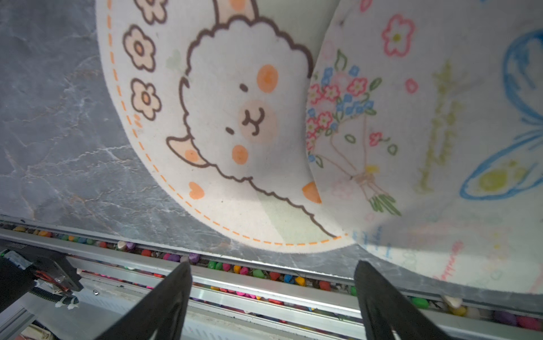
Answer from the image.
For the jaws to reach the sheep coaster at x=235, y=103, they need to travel 19 millimetres left, 72 millimetres up and 37 millimetres forward.
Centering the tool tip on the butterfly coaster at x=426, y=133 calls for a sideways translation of 64 millimetres right.
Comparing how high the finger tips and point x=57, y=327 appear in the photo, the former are higher.
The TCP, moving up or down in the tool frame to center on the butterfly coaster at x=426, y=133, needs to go 64 millimetres up.
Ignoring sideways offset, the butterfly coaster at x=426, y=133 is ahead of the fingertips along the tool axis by 15 millimetres.
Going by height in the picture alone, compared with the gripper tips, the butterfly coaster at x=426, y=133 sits higher.
